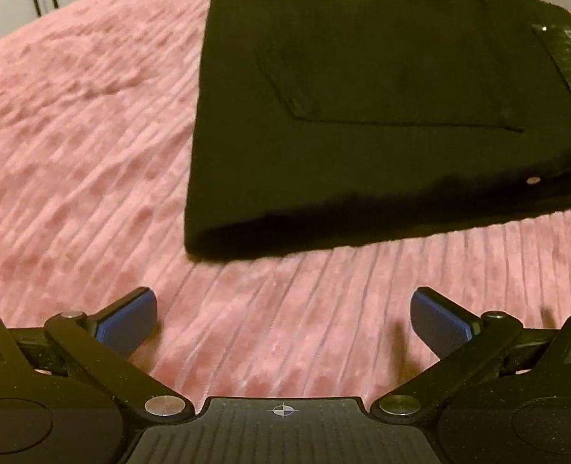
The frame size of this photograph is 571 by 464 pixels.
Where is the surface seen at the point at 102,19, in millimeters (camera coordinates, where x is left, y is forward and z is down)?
(213, 376, -240)

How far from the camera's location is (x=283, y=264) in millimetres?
200

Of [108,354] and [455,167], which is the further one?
[455,167]

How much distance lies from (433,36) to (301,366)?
0.229 meters

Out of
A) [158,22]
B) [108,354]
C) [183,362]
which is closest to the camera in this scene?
[108,354]

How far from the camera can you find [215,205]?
19.0cm

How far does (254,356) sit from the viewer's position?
0.561 feet

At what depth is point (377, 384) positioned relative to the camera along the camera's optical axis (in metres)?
0.162

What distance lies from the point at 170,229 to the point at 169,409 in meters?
0.159

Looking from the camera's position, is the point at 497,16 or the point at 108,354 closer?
the point at 108,354

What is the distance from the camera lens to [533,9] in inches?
10.24

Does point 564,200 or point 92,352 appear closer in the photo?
point 92,352

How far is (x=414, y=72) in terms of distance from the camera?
226 mm

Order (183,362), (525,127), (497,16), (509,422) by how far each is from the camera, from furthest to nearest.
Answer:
(497,16)
(525,127)
(183,362)
(509,422)

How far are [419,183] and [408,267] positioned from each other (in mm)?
44

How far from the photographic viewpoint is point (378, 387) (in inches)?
6.38

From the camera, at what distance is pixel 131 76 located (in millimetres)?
302

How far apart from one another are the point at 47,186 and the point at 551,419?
0.906 ft

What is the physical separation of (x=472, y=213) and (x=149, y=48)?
0.311 m

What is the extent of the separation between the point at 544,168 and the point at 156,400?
0.711 ft

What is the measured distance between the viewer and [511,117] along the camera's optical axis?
205mm

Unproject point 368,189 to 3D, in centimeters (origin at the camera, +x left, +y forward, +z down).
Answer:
(-4.0, 18.9, -2.0)

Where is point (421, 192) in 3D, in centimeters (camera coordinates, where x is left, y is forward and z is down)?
(-6.8, 18.9, -1.9)
